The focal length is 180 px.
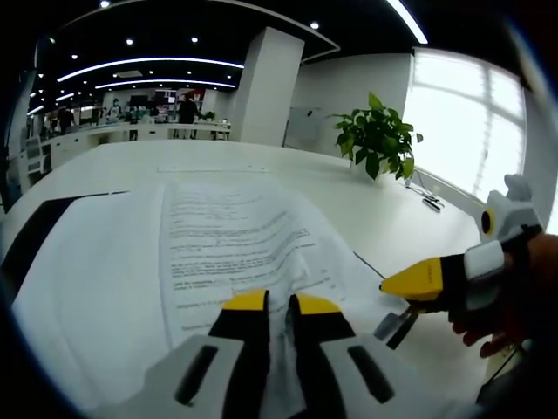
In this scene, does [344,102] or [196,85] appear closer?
[344,102]

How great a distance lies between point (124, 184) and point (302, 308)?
0.34m

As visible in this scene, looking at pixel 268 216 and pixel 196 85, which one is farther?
pixel 196 85

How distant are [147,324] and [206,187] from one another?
0.22m

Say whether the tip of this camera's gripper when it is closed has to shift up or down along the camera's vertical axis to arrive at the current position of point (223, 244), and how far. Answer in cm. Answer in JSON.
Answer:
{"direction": "up", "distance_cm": 2.7}

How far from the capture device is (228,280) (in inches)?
4.83

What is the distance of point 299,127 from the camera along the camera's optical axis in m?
3.23

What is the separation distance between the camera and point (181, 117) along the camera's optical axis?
3427 mm

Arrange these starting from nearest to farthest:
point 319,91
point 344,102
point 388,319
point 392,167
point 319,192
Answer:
point 388,319
point 319,192
point 392,167
point 344,102
point 319,91

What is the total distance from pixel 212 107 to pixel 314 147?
474.4cm

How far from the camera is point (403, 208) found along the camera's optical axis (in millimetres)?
458

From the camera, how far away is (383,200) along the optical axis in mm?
473

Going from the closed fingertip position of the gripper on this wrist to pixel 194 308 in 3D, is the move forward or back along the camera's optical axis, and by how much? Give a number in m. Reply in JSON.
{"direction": "back", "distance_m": 0.022}

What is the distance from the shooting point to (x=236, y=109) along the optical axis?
2.61 m

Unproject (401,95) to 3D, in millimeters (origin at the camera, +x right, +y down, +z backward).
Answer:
(1608, -1521, -1704)

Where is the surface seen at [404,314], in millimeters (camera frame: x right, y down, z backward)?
(104, 89, -111)

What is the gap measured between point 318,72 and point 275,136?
1.80 metres

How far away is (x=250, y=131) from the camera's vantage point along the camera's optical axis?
2.55m

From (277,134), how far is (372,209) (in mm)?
2749

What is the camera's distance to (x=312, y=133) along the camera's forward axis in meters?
3.01

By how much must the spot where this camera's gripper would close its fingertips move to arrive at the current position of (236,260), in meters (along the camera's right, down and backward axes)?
(-0.040, -0.017, -0.028)

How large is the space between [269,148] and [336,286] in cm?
87.2

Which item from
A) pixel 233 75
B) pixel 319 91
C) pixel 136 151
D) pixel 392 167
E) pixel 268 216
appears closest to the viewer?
pixel 268 216

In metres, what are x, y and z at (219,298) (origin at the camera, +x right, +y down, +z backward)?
(-0.041, 0.059, -0.106)

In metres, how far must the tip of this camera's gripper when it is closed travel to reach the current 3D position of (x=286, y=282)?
0.02

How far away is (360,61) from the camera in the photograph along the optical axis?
2.10 metres

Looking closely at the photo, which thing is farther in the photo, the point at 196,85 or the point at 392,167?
the point at 196,85
